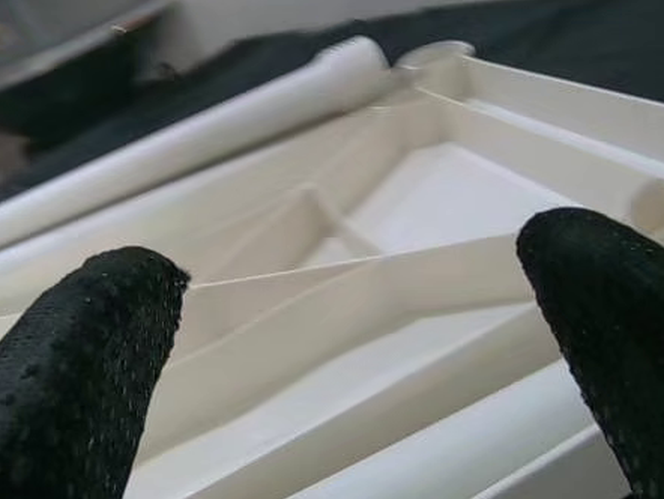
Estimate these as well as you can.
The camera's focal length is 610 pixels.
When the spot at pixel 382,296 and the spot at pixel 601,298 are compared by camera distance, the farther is the spot at pixel 382,296.
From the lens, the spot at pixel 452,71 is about 42.3 centimeters away.
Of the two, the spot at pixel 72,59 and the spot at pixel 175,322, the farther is the spot at pixel 72,59.
